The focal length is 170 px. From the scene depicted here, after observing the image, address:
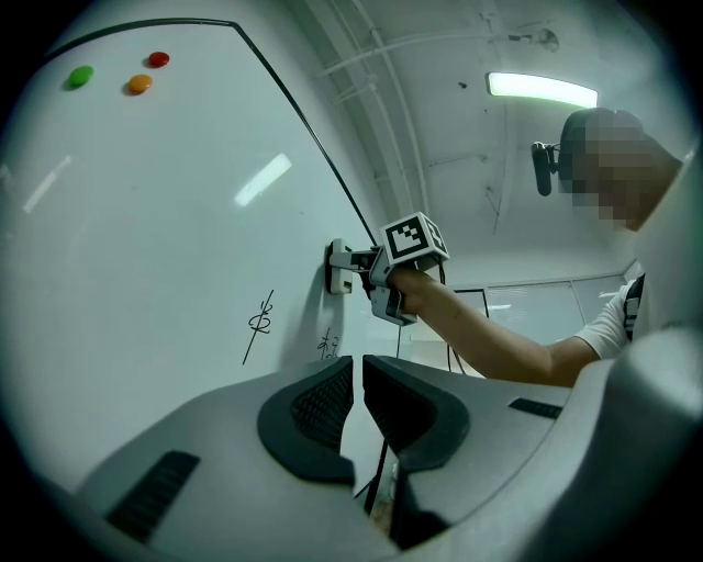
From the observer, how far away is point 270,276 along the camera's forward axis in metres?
0.215

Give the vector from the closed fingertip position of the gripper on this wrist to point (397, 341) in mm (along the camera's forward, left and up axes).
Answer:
(652, -205, -254)

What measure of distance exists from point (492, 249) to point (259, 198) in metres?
2.817

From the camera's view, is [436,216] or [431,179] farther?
[436,216]

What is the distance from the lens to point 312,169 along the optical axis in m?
0.308

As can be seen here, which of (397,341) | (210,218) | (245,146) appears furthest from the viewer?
(397,341)

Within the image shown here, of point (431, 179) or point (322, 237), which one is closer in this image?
point (322, 237)

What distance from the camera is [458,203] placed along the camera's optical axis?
213.6 cm

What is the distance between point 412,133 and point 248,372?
2.219 m

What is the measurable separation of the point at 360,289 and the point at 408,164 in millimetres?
2116

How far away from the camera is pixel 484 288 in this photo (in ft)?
5.772

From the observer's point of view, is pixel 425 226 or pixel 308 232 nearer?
pixel 425 226

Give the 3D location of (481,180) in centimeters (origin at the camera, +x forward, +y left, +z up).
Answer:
(174.8, -177.1, 135.7)

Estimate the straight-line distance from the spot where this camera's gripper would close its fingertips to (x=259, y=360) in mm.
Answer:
156

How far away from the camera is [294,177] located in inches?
10.39

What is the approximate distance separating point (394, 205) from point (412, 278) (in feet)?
8.125

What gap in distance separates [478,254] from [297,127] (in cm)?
262.2

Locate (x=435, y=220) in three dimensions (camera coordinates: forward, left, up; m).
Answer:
(2.486, -1.356, 0.968)

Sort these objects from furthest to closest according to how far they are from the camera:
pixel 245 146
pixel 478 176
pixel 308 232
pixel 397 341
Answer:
pixel 478 176 → pixel 397 341 → pixel 308 232 → pixel 245 146

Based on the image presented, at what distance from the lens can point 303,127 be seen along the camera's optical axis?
0.930 feet

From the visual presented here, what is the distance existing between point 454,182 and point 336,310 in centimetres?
253.6

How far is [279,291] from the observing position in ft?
0.741

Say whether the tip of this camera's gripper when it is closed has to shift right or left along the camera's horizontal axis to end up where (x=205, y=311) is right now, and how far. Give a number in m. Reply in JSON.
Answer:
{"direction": "left", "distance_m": 0.160}

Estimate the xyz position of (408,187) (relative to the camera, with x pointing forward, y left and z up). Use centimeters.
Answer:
(189.3, -69.7, 116.4)

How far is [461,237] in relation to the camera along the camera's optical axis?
226.6 centimetres

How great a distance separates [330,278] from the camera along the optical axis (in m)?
0.337

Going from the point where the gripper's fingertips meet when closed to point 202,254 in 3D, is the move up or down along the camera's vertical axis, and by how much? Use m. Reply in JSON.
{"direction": "up", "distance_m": 0.079}
